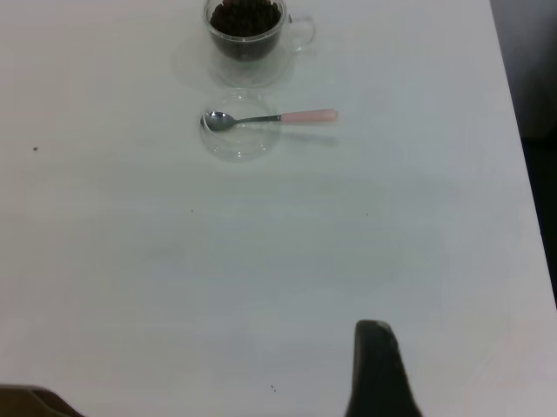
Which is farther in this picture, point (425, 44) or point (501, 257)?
point (425, 44)

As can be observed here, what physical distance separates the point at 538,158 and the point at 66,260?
68.1 cm

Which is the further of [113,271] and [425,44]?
[425,44]

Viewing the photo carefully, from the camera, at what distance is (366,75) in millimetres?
593

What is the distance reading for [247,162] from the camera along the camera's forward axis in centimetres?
54.0

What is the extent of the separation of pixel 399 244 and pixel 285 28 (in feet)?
0.976

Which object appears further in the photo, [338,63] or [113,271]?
[338,63]

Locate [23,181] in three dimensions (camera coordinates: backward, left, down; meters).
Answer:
(-0.530, 0.248, -0.032)

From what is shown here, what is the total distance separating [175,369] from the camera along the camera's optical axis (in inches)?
17.55

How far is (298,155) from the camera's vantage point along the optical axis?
544 millimetres

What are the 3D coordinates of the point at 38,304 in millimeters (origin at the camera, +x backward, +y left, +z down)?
(-472, 208, 81)

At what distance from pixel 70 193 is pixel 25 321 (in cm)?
13.0

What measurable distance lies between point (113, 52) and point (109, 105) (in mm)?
76

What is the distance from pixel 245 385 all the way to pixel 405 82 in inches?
14.36

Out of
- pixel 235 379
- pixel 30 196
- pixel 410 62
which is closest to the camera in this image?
pixel 235 379

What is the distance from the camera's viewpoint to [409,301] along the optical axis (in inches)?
18.57

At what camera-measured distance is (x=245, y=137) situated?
0.554m

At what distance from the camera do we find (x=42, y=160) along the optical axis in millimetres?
540

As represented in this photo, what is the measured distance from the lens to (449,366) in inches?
17.53

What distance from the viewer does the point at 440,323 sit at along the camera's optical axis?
1.517 ft

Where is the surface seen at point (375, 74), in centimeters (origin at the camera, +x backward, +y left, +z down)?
(-59.3, -11.3, -15.6)

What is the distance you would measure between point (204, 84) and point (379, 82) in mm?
193

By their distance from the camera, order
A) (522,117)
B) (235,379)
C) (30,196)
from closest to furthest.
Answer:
(235,379), (30,196), (522,117)
